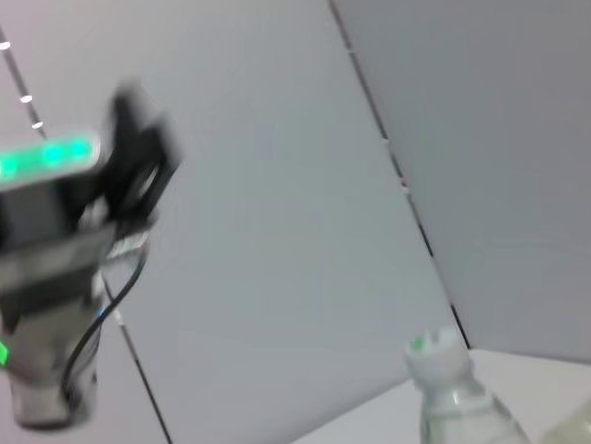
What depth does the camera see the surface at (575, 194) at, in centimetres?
64.6 centimetres
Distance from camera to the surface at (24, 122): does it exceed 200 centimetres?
no
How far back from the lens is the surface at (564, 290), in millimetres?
715 millimetres
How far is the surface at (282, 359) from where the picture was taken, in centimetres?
87.7 centimetres
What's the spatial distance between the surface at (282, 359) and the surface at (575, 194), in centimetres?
41.6 centimetres
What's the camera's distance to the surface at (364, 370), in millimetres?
901 millimetres
